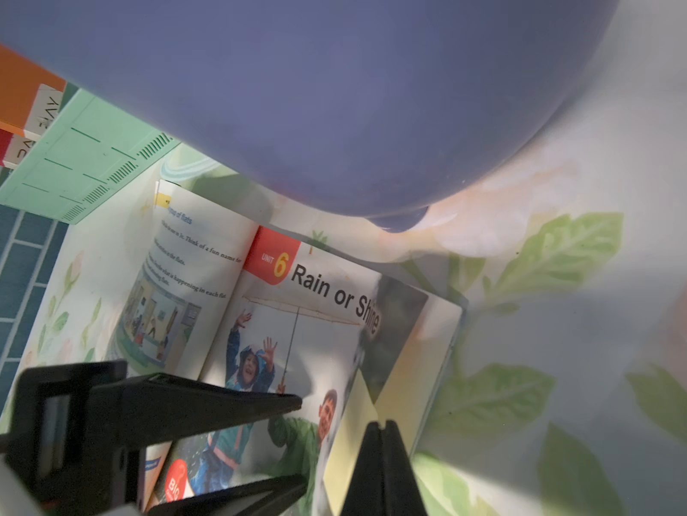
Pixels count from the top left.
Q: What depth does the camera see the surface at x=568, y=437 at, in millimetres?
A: 104 millimetres.
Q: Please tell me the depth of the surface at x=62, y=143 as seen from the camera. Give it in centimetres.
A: 37.5 centimetres.
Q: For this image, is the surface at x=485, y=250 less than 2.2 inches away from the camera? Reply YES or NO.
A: NO.
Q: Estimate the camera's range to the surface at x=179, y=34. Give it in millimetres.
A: 66 millimetres.
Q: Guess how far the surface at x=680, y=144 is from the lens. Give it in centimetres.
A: 10.6 centimetres.
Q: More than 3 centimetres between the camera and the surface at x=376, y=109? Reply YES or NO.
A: YES.
